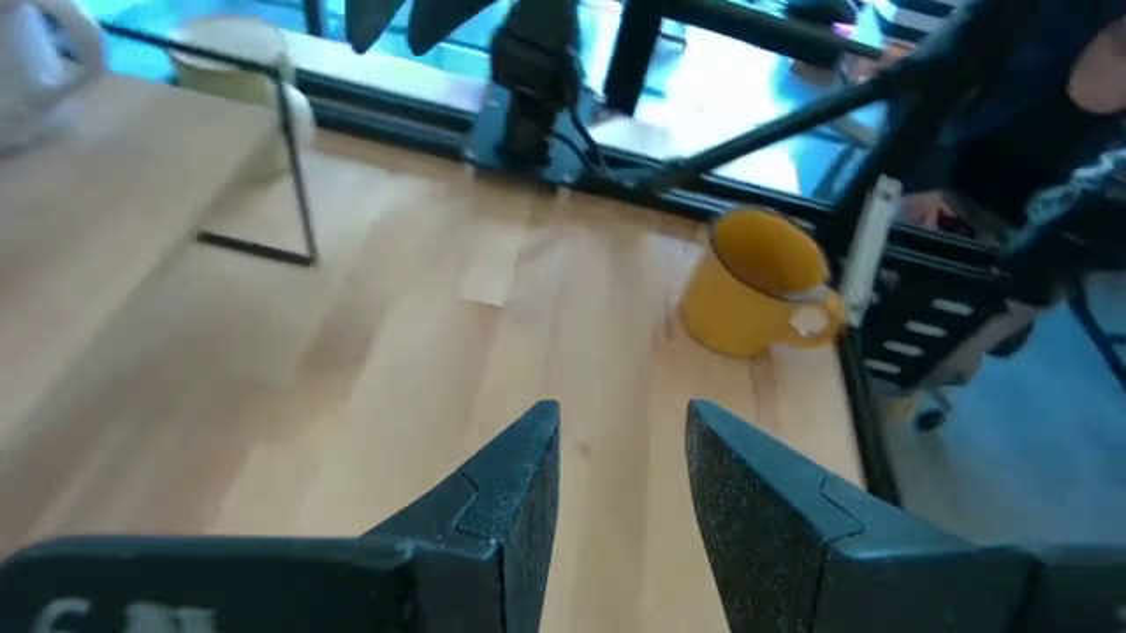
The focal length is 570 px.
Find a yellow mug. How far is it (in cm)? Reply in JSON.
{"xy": [757, 291], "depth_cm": 47.3}
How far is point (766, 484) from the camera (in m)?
0.071
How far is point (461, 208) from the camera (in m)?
0.594
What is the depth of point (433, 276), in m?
0.528
